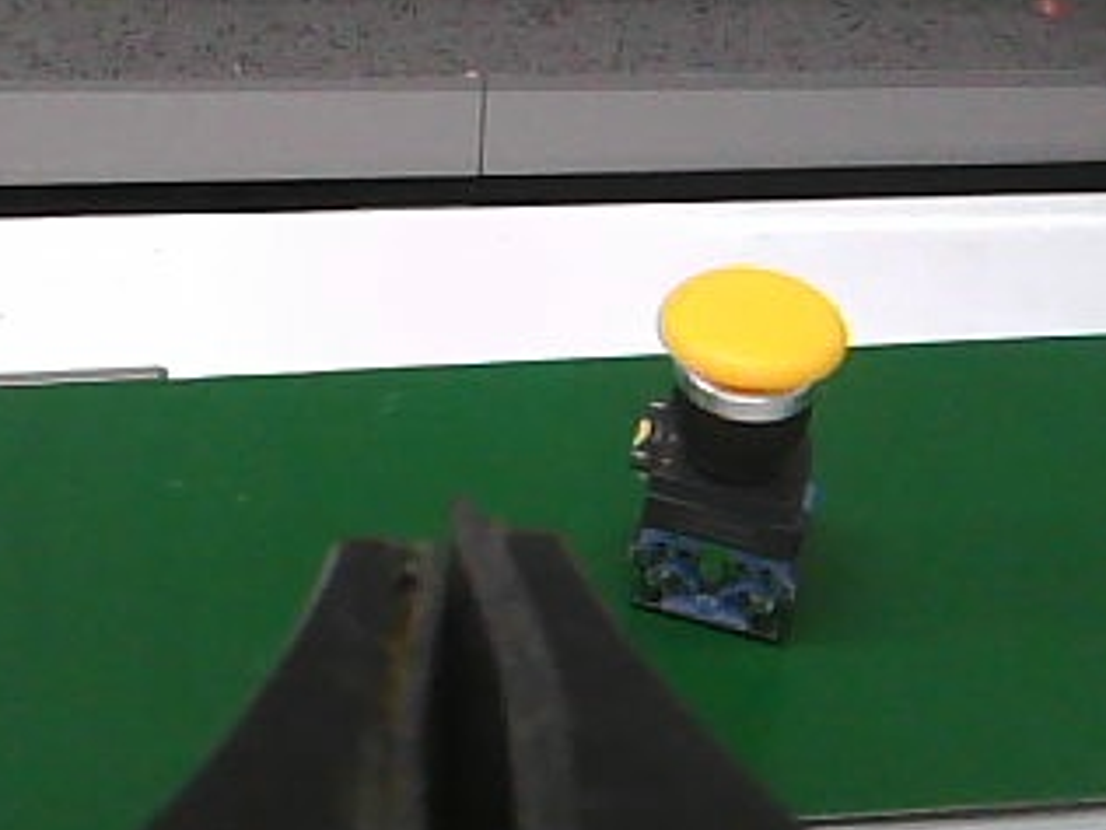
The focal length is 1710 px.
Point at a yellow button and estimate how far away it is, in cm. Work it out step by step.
Location: (750, 330)
Edges: (663, 330), (845, 330)
Span in the image = 845 - 663 = 182 px
True span ≈ 3.7 cm
Depth = focal length × true span / span in the image = 1710 × 3.7 / 182 = 34.8 cm
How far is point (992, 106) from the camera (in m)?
0.647
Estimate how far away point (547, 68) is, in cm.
61.6
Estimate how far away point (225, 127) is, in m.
0.628
